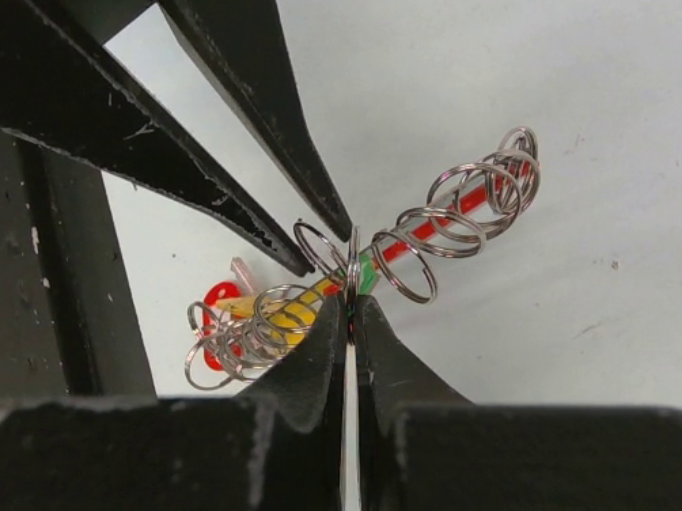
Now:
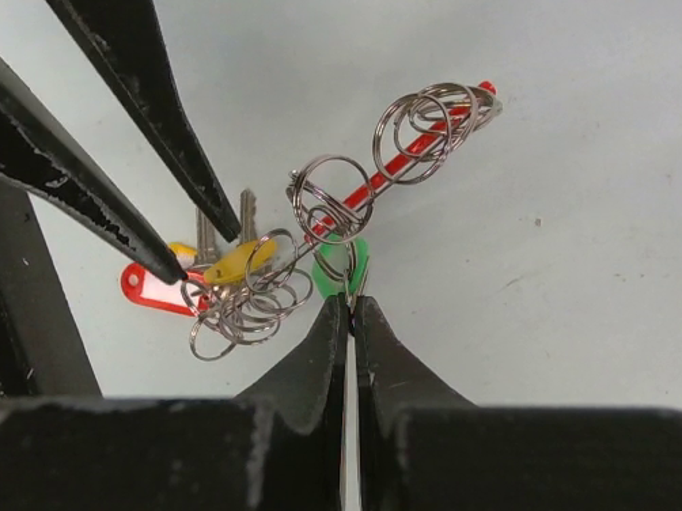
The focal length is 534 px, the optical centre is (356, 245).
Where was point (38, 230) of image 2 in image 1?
[123, 269]
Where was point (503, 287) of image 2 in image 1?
[578, 334]
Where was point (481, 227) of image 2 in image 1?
[551, 270]
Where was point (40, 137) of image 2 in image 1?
moved
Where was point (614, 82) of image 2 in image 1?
out of view
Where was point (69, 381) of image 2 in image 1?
hidden
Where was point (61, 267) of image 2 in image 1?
[139, 301]
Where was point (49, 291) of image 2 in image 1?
[127, 324]
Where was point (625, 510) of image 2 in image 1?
on the gripper
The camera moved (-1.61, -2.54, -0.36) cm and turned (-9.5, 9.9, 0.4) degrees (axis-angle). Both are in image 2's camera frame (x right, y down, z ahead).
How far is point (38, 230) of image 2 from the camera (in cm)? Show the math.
In image 1: (123, 269)
Lens distortion: small
With the camera's turn undone = (123, 269) rotated by (9.5, -9.9, -0.4) degrees = (1, 180)
Parallax in y = 180 − 230 = -50 px
Pixels from centre = 180 − 245 = -65 px
Depth = (focal length × move down − pixels from centre × move ahead) ÷ parallax = (534 × (-2.54) − (-65) × (-0.36)) ÷ (-50) = (-1356.36 − 23.4) ÷ (-50) = -1379.76 ÷ (-50) = 27.6 cm
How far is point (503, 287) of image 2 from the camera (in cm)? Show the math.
In image 1: (578, 334)
Lens distortion: small
With the camera's turn undone = (578, 334) rotated by (9.5, -9.9, -0.4) degrees = (474, 241)
Parallax in y = 241 − 287 = -46 px
Pixels from centre = 241 − 245 = -4 px
Depth = (focal length × move down − pixels from centre × move ahead) ÷ parallax = (534 × (-2.54) − (-4) × (-0.36)) ÷ (-46) = (-1356.36 − 1.44) ÷ (-46) = -1357.8 ÷ (-46) = 29.5 cm
